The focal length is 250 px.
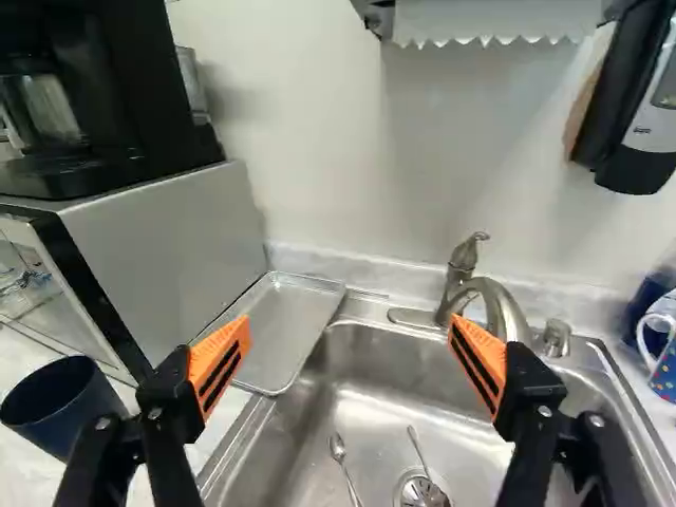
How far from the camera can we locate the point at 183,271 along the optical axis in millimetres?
452

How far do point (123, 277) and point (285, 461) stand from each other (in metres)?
0.425

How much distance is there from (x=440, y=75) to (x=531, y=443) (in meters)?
0.533

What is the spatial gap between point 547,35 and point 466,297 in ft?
1.150

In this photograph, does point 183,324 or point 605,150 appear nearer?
point 605,150

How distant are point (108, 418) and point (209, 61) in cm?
69.7

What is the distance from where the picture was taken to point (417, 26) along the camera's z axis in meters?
0.267

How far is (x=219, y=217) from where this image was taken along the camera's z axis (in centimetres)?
50.7

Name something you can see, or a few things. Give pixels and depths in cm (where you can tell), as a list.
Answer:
- shallow metal tray (287,330): 55.8 cm
- coffee maker (95,95): 34.0 cm
- sink (370,417): 59.6 cm
- faucet (499,300): 32.4 cm
- dark blue cup (61,407)

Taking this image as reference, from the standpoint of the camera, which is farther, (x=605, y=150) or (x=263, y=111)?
(x=263, y=111)

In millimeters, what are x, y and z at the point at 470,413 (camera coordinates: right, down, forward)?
(274, 332, 564)

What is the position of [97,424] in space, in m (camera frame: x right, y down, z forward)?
(-0.101, 0.064, 0.099)

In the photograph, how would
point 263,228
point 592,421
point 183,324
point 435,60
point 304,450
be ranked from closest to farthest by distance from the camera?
point 592,421 < point 435,60 < point 183,324 < point 304,450 < point 263,228

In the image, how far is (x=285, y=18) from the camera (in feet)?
1.500

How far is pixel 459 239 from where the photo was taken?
0.568 metres

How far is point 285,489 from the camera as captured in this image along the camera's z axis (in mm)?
468

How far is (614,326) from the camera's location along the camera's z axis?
521 mm

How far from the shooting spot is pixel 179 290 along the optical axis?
45.0cm
